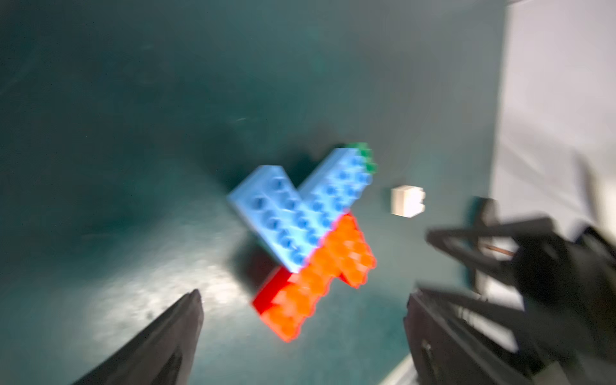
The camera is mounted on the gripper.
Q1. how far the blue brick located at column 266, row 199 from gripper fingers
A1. 59 mm

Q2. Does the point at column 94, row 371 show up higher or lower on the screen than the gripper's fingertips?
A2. Lower

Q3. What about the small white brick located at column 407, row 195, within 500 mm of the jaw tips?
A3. Yep

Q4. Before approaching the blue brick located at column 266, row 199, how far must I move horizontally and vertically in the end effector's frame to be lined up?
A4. 23 mm left and 25 mm up

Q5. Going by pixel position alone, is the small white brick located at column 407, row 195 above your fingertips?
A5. Yep

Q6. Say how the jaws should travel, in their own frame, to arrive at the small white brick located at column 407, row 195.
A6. 127 mm right, 41 mm down and 172 mm forward

